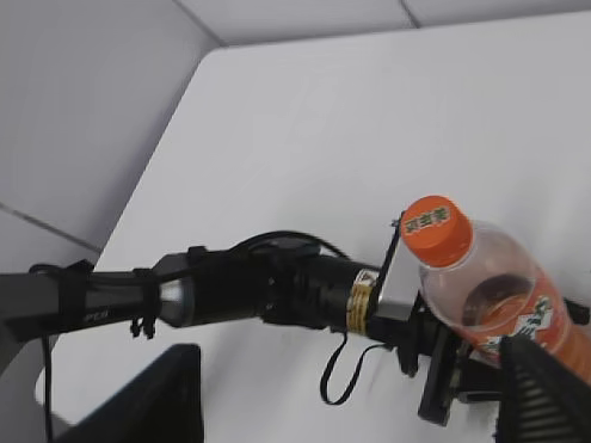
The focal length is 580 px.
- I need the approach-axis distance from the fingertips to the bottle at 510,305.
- Looks like 15.6 cm.
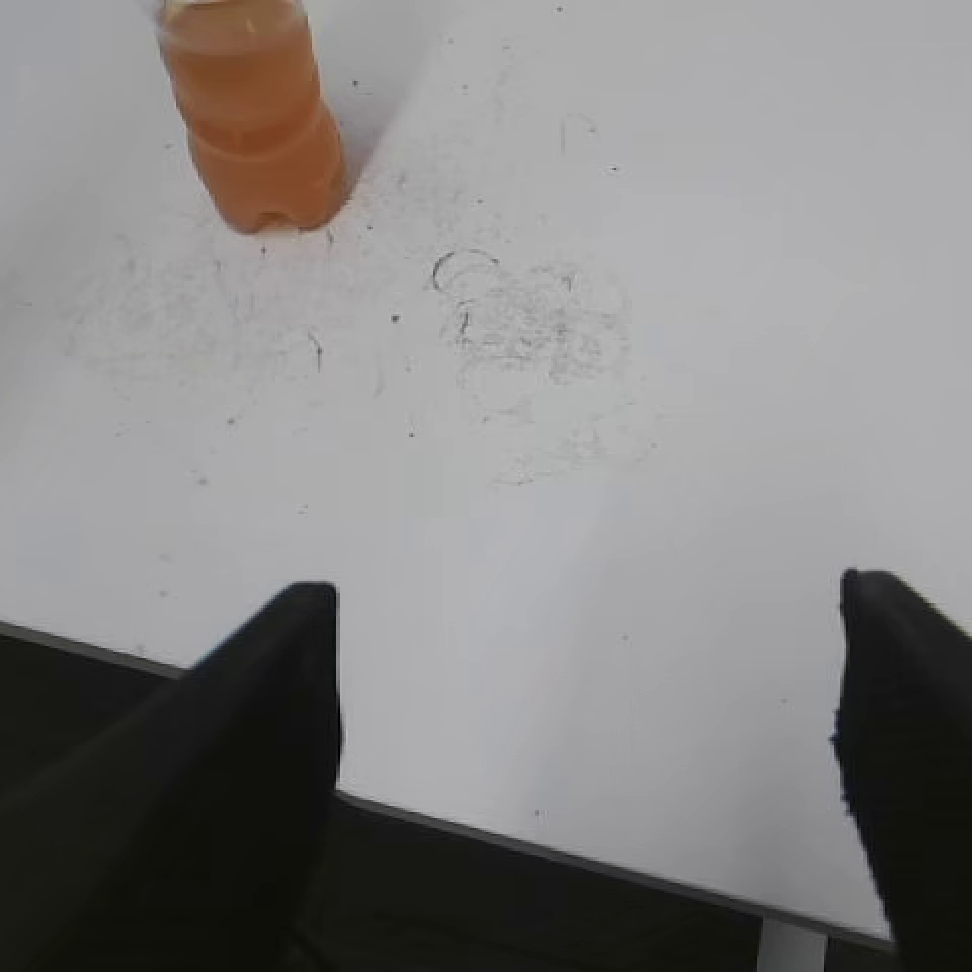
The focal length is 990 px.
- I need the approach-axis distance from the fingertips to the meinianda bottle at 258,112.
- Looks like 30.0 cm.
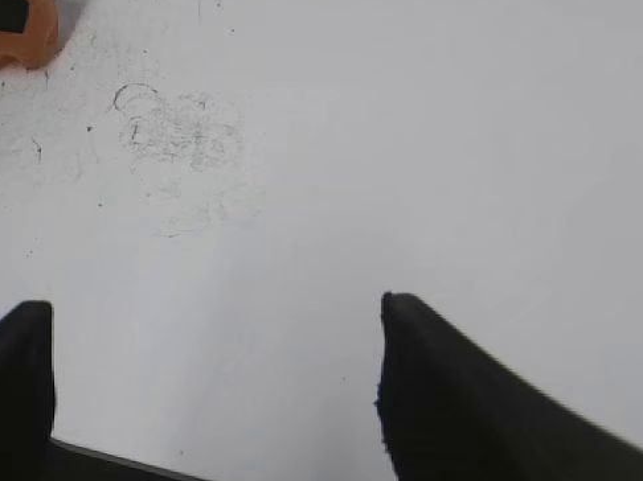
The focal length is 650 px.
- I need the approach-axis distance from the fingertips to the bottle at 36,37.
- Looks like 32.7 cm.
